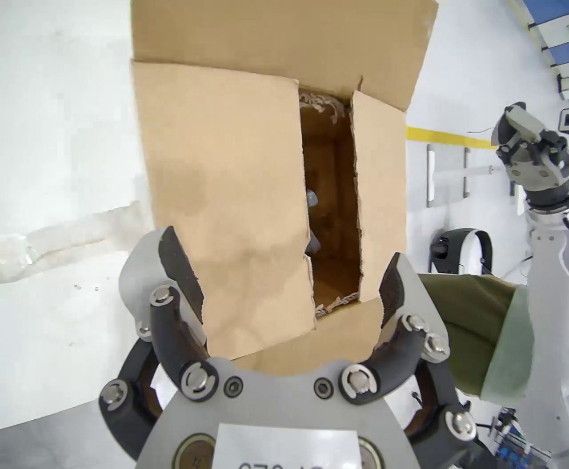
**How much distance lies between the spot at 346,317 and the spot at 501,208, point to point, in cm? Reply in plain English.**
They're about 391.5 centimetres apart.

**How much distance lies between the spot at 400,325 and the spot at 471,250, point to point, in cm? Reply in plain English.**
They're about 213.5 centimetres apart.

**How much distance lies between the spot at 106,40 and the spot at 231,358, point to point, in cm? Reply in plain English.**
They're about 39.2 centimetres apart.

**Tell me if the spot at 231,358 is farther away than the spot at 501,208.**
no

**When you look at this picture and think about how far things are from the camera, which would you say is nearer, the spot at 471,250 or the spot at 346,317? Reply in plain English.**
Should be the spot at 346,317.

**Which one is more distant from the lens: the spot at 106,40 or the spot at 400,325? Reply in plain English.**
The spot at 106,40 is further away.

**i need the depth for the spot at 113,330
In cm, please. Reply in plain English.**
Roughly 27.1 centimetres from the viewpoint.

